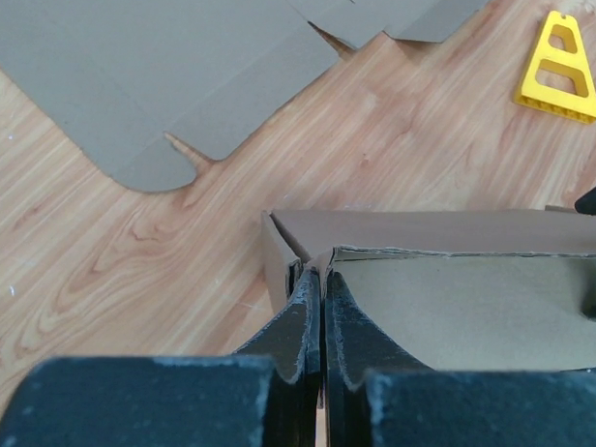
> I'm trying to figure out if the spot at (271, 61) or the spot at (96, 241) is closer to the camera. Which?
the spot at (96, 241)
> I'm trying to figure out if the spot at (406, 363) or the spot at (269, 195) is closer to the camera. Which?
the spot at (406, 363)
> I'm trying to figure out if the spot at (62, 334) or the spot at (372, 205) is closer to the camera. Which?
the spot at (62, 334)
